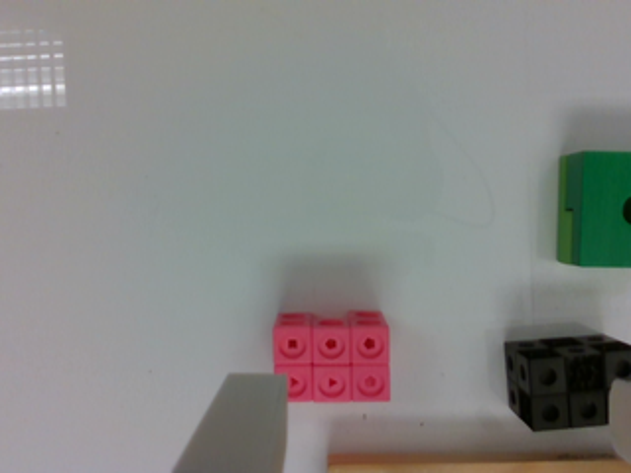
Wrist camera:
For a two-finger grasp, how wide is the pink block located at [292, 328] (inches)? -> Somewhere near 0.7 inches.
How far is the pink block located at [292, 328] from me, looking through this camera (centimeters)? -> Approximately 30.8 centimeters.
